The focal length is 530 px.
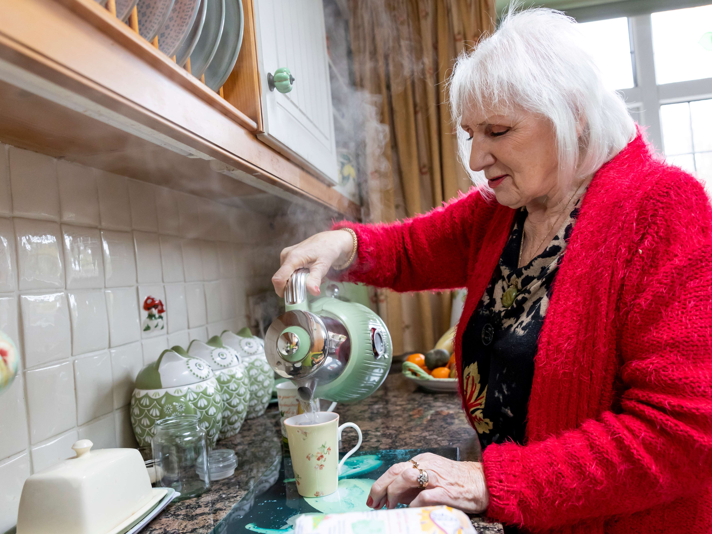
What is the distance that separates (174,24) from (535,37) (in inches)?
21.8

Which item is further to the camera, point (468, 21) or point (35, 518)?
point (468, 21)

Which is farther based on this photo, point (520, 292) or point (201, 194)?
point (201, 194)

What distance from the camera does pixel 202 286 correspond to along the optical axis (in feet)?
4.62

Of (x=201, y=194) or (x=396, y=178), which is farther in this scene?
(x=396, y=178)

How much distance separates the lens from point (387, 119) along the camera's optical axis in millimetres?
2364

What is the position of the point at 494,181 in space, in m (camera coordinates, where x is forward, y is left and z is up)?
(0.90, -0.23, 0.14)

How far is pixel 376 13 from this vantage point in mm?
2306

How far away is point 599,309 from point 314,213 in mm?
1310

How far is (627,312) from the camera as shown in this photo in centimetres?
70

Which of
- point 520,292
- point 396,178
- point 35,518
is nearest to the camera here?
point 35,518

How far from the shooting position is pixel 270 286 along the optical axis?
73.8 inches

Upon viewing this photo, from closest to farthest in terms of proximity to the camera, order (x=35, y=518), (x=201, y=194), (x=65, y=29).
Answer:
(x=65, y=29) → (x=35, y=518) → (x=201, y=194)

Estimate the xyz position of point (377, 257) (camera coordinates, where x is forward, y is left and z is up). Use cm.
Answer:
(114, -5, 2)

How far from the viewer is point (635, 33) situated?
2388 mm

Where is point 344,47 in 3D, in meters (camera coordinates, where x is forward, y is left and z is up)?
(2.35, 0.05, 0.98)

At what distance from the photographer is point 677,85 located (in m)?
2.36

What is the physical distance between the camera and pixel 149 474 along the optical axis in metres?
0.87

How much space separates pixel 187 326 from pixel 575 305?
3.05 feet

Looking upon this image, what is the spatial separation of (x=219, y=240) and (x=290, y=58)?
0.61m

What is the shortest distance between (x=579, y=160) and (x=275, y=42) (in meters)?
0.61

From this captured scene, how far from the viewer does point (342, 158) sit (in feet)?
6.32

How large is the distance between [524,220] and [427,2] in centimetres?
170
